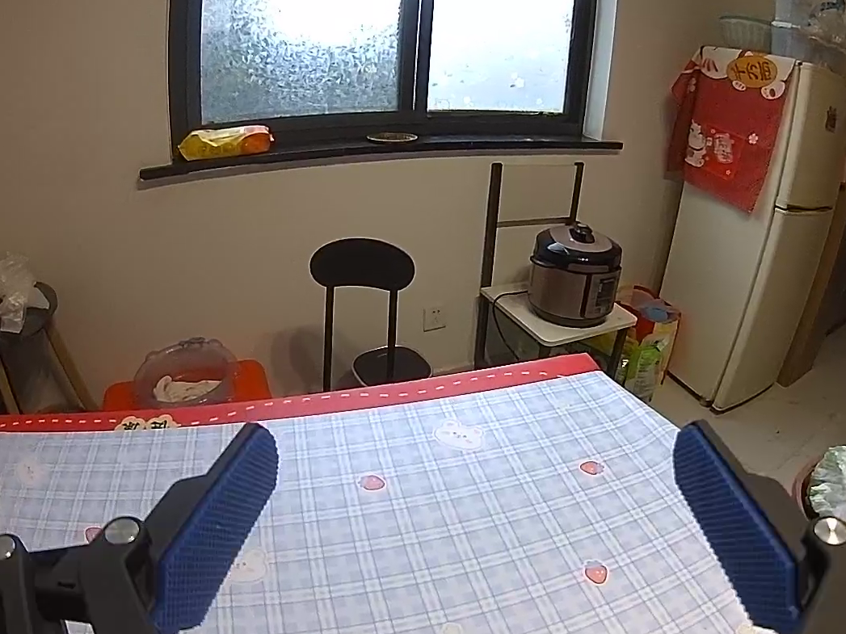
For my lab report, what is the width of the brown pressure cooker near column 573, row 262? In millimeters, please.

259 mm

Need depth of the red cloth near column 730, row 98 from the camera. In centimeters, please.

148.7 cm

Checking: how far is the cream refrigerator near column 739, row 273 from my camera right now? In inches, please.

62.5 in

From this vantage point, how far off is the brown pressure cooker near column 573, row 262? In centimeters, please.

138.1 cm

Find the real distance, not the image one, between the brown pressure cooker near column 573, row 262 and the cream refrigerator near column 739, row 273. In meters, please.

0.688 m

